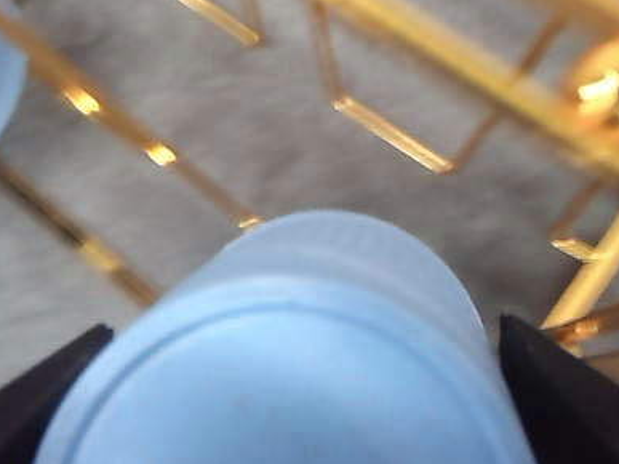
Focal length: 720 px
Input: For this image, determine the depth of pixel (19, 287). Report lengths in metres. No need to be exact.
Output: 0.24 metres, roughly.
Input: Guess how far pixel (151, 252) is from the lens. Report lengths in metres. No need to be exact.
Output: It's 0.24 metres away.
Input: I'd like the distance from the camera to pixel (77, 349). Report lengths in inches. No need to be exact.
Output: 4 inches, roughly.
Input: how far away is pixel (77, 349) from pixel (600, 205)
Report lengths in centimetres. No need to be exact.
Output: Estimated: 17 centimetres.
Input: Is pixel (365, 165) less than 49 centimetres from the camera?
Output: Yes.
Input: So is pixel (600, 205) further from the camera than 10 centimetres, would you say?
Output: Yes.
